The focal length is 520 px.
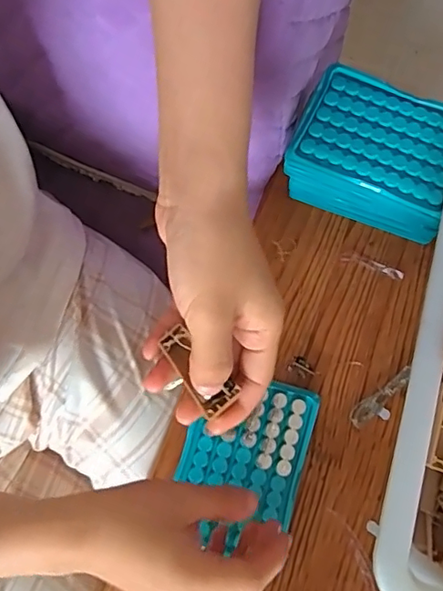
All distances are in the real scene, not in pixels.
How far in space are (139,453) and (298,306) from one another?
179mm

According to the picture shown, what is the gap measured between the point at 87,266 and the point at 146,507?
8.99 inches

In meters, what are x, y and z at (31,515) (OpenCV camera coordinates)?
(-0.109, 0.126, 0.333)

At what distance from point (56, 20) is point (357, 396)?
37.0cm

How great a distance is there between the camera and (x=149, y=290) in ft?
1.663

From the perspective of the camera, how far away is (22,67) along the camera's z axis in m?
0.441

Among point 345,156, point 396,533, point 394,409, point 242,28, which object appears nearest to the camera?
point 242,28

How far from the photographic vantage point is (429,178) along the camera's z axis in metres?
0.371

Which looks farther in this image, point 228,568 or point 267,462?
point 267,462

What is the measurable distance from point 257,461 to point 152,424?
92mm

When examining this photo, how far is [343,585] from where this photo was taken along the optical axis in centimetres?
42.0

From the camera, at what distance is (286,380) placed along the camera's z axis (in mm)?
440

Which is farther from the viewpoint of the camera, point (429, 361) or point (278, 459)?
point (278, 459)

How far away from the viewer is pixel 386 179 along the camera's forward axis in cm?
37.3

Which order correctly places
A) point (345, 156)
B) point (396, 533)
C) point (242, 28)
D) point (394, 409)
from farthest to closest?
point (394, 409) > point (345, 156) > point (396, 533) > point (242, 28)

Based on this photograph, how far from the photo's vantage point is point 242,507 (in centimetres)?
34.4

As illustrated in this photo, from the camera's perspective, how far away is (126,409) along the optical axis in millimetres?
451

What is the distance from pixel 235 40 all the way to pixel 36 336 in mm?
294

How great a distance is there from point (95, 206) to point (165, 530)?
0.368 metres

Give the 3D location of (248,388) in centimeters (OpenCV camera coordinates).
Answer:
(1.5, 4.7, 27.7)

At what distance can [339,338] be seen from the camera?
44.9cm

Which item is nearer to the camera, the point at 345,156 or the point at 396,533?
the point at 396,533

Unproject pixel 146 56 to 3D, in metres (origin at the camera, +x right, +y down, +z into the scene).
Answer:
(-0.054, -0.172, 0.359)
